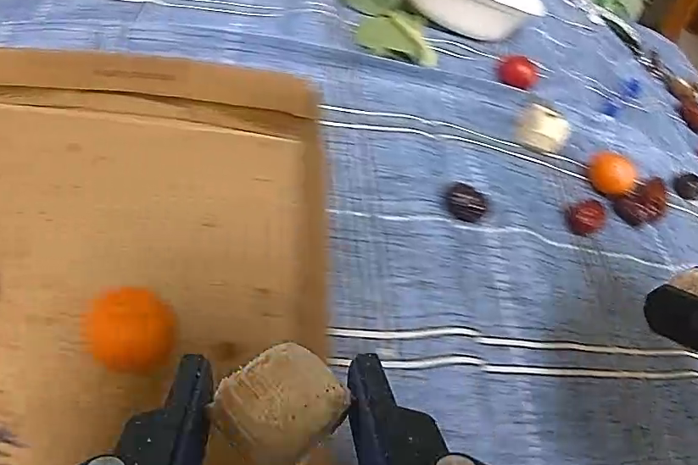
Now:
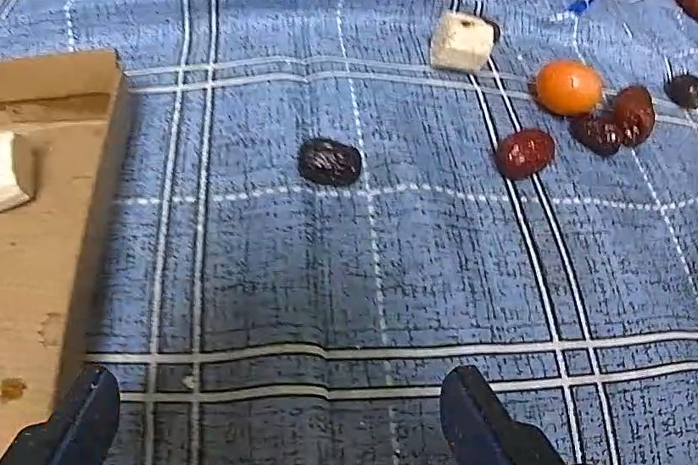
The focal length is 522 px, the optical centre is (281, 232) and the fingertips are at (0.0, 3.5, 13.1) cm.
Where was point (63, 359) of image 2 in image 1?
[298, 331]
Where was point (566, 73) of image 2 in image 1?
[613, 162]
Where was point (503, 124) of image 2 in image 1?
[568, 195]
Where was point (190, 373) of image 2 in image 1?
[386, 346]
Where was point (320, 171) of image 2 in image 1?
[461, 208]
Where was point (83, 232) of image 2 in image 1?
[303, 228]
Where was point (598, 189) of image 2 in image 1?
[631, 249]
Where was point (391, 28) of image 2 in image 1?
[485, 108]
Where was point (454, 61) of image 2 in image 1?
[538, 143]
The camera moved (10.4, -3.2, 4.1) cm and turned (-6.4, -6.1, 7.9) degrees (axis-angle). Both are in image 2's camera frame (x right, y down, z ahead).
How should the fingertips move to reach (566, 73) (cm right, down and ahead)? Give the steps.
In image 1: (613, 162)
Lens distortion: too large to triangulate
Estimated depth ≈ 22.8 cm
Right of the camera ≈ 14.5 cm
Down from the camera ≈ -8.1 cm
From the fingertips = (right, down, depth) - fingertips = (14.5, -8.1, 22.8) - (0.0, 3.5, 13.1) = (14.5, -11.6, 9.7) cm
Is that point where the fingertips would close? no
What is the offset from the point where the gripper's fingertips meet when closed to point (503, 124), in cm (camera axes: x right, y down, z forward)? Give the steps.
In image 1: (568, 195)
Lens distortion: too large to triangulate
Estimated depth ≈ 24.0 cm
Right of the camera ≈ 11.1 cm
Down from the camera ≈ -5.4 cm
From the fingertips = (right, down, depth) - fingertips = (11.1, -5.4, 24.0) - (0.0, 3.5, 13.1) = (11.1, -8.9, 10.9) cm
Is that point where the fingertips would close? no
